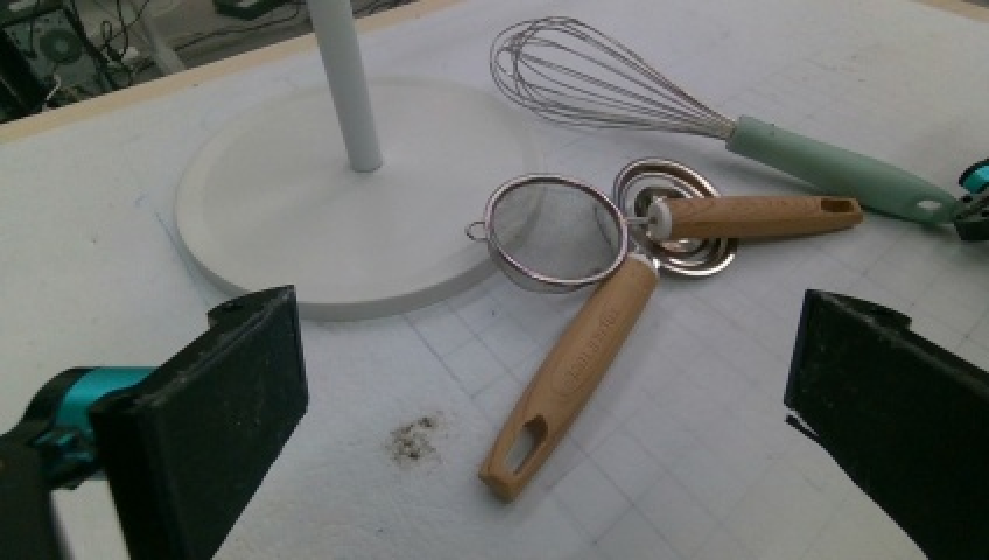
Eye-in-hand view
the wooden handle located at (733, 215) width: 0.020 m
